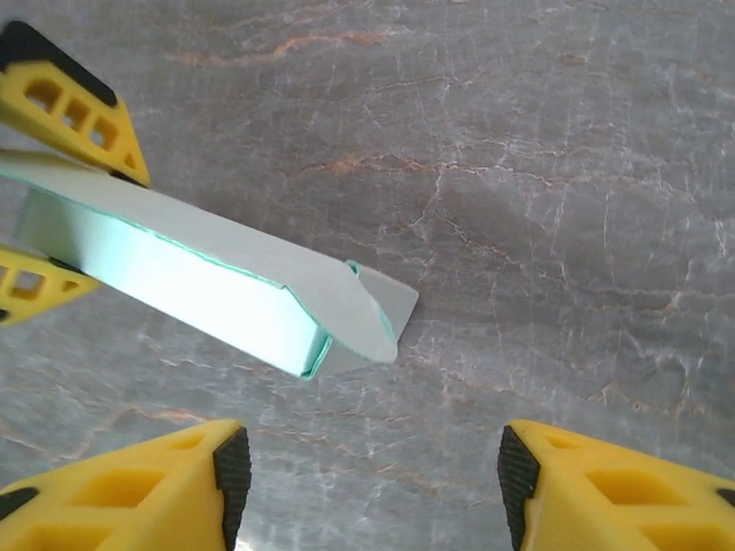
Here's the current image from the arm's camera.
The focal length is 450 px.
How far are pixel (705, 210) and pixel (641, 49) from each other?
[A] 30 mm
[B] 107 mm
[C] 57 mm
Answer: [B]
Report the point-to-point distance between pixel (265, 423) and pixel (667, 432).
[A] 953 mm
[B] 199 mm
[C] 435 mm
[D] 2087 mm
Answer: [B]
What's the distance from my viewpoint to pixel (705, 210)?
[A] 230 mm
[B] 503 mm
Answer: [A]
Work out how far pixel (200, 343) is from pixel (718, 188).
[A] 298 mm
[B] 476 mm
Answer: [A]
i need the depth for pixel (641, 49)
[A] 529 mm
[B] 264 mm
[C] 132 mm
Answer: [B]
What's the camera's distance to pixel (718, 188)?
[A] 66 mm
[B] 232 mm
[C] 35 mm
[D] 123 mm
Answer: [B]
